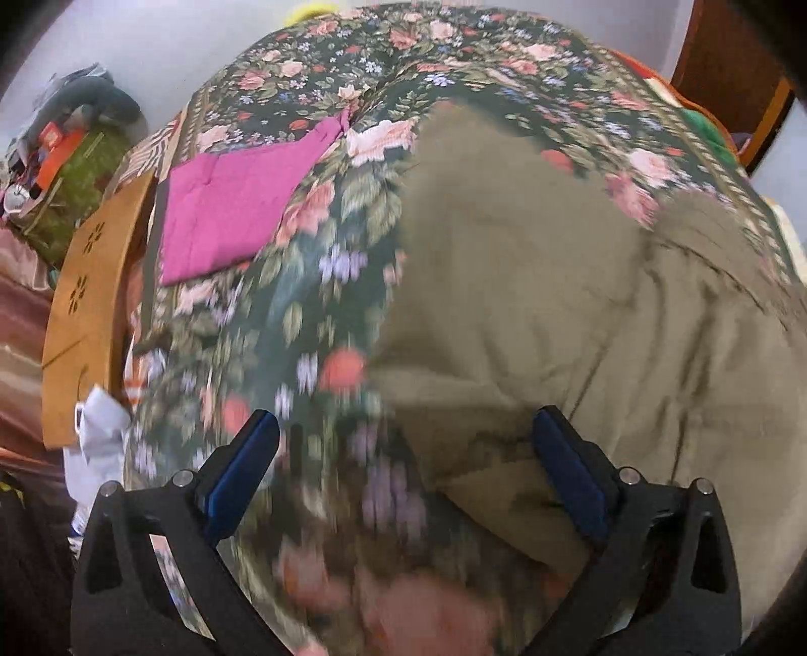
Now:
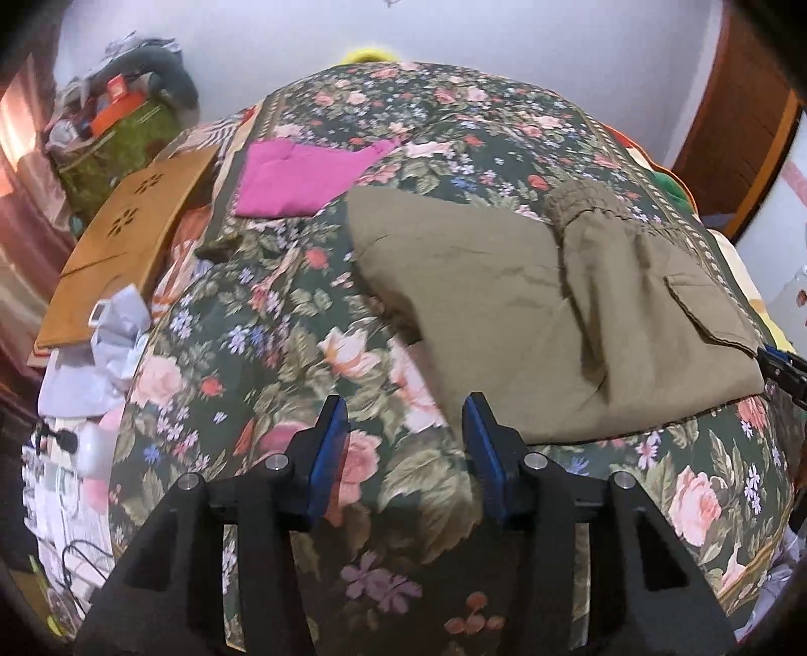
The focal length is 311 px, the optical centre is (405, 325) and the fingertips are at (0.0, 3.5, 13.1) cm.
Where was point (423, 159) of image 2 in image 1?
[371, 167]
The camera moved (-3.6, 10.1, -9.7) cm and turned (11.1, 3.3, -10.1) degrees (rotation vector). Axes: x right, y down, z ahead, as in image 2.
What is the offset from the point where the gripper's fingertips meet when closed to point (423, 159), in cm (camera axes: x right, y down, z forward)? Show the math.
Same point in image 1: (371, 167)
Lens distortion: too large to triangulate
Estimated depth ≈ 28.3 cm
Right of the camera ≈ 1.9 cm
Down from the camera ≈ -16.8 cm
From the fingertips = (right, down, depth) − fingertips = (1.9, -16.8, 28.3) − (0.0, 3.5, 13.1) = (1.9, -20.3, 15.2) cm
Is that point where the fingertips would close? no
